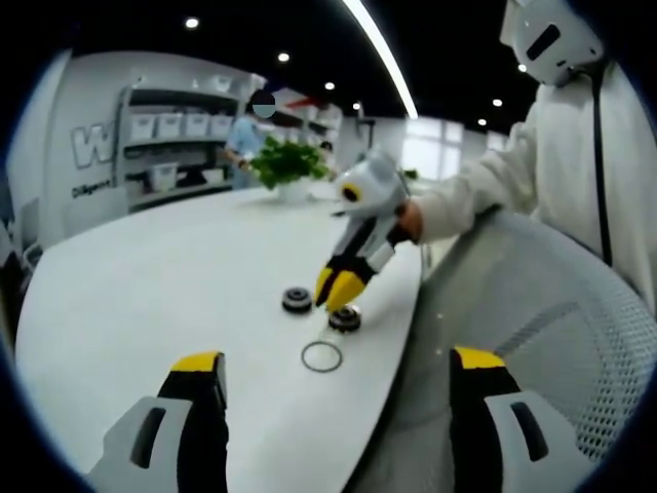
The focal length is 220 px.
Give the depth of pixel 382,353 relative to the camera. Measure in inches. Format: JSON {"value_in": 8.9}
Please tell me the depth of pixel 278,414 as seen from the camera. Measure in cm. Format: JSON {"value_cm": 14.7}
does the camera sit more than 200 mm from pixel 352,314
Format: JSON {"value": true}
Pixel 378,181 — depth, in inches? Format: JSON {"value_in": 9.2}
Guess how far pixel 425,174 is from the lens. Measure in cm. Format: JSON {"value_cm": 453.4}
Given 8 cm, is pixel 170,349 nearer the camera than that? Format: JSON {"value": false}
